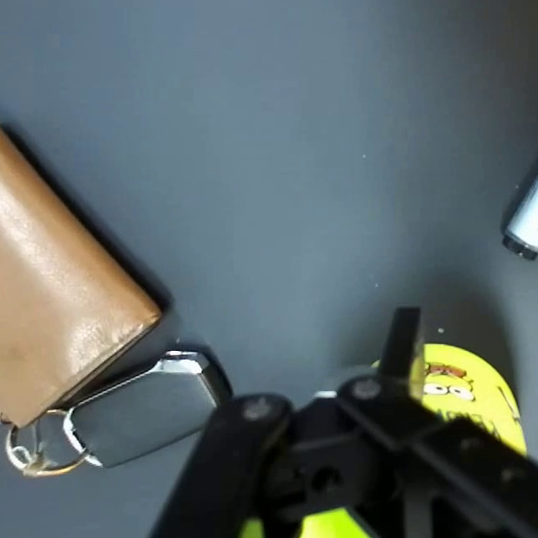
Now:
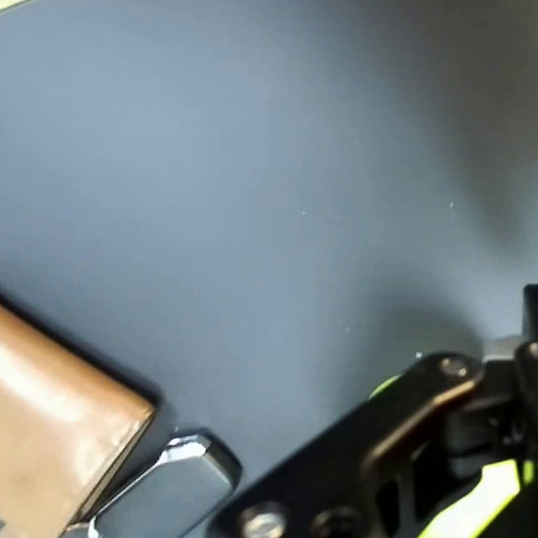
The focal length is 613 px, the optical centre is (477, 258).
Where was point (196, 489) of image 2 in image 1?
[181, 407]
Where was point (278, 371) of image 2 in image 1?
[295, 309]
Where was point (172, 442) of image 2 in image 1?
[170, 353]
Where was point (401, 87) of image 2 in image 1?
[497, 53]
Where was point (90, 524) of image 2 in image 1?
[68, 413]
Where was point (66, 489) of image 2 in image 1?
[54, 373]
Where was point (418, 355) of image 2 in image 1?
[439, 330]
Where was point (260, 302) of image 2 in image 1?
[295, 235]
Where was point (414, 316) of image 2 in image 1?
[447, 290]
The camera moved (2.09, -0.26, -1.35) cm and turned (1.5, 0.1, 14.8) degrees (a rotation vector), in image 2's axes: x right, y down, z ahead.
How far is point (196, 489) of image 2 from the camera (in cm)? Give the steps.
In image 1: (181, 407)
Lens distortion: small
Without the rotation = (181, 407) rotated by (-1.5, -0.1, -14.8) degrees = (228, 496)
Shift in x = 228 − 196 = 32 px
Pixels from centre = 228 − 477 = -249 px
Depth = (focal length × move right − pixels from centre × move ahead) / shift = (613 × 2.09 − (-249) × (-1.35)) / 32 = (1281.17 − 336.15) / 32 = 945.02 / 32 = 29.5 cm
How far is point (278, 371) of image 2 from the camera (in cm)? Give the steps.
In image 1: (295, 309)
Lens distortion: small
Without the rotation = (295, 309) rotated by (-1.5, -0.1, -14.8) degrees = (314, 370)
Shift in x = 314 − 278 = 36 px
Pixels from centre = 314 − 477 = -163 px
Depth = (focal length × move right − pixels from centre × move ahead) / shift = (613 × 2.09 − (-163) × (-1.35)) / 36 = (1281.17 − 220.05) / 36 = 1061.12 / 36 = 29.5 cm
